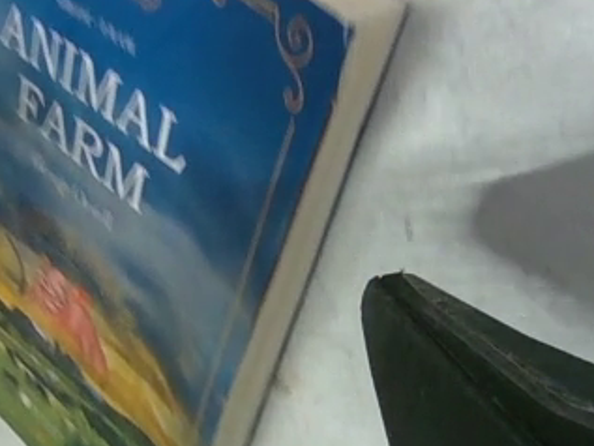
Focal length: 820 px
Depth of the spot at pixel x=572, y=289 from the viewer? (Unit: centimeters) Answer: 15.7 cm
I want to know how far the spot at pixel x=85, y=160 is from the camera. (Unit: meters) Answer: 0.214 m
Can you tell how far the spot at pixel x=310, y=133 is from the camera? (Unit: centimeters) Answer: 16.4 cm
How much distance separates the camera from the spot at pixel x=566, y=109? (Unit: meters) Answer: 0.145 m
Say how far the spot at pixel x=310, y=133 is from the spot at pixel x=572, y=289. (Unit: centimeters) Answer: 5.5 cm
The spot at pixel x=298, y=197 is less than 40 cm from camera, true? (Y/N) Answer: Y
